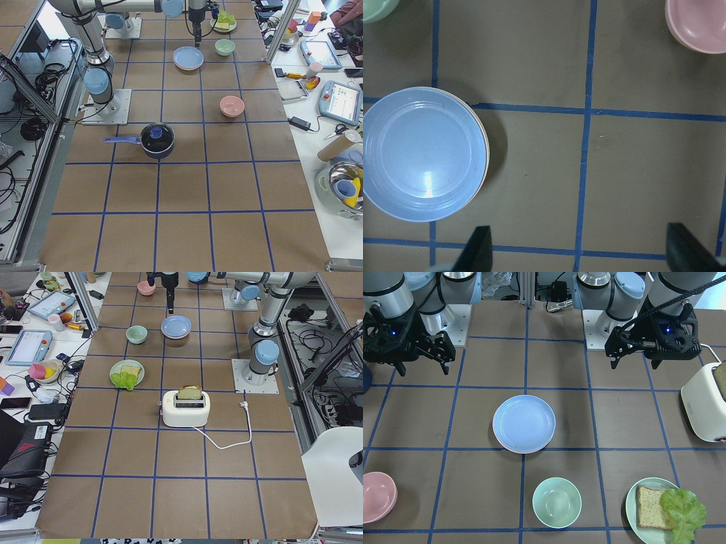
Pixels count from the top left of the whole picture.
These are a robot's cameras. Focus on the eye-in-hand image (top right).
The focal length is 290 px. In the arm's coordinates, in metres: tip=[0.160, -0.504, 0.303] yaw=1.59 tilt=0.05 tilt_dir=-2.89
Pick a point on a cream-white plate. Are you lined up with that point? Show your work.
Cream-white plate: pixel (487, 158)
Where the gripper would land: (566, 154)
Offset right in the image: about -0.121 m
Offset up in the image: about -0.001 m
Image right, in the arm's axes = (cos(yaw), sin(yaw)) = (cos(1.59), sin(1.59)) = (-0.019, 1.000)
Image up, in the arm's axes = (-sin(yaw), cos(yaw)) = (-1.000, -0.019)
Move = offset right * image right + offset up * image up = -0.121 * (-0.019, 1.000) + (-0.001) * (-1.000, -0.019) = (0.003, -0.121) m
Goal = tip + move = (0.160, -0.504) + (0.003, -0.121) = (0.163, -0.625) m
Distance to move = sqrt(0.003^2 + (-0.121)^2) = 0.121 m
Lined up (within 0.02 m)? 0.121 >= 0.02, so no
